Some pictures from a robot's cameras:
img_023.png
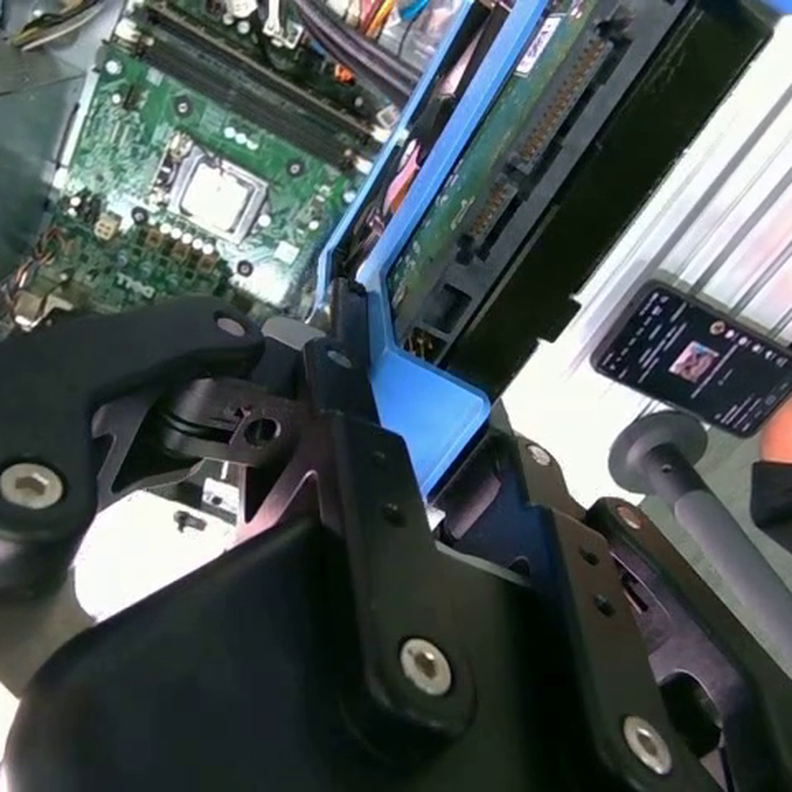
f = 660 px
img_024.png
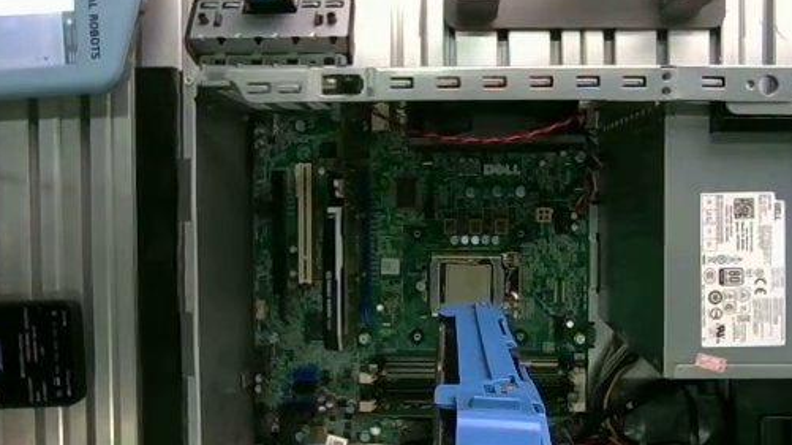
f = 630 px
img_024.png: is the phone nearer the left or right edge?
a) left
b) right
a)

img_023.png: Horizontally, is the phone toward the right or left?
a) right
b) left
a)

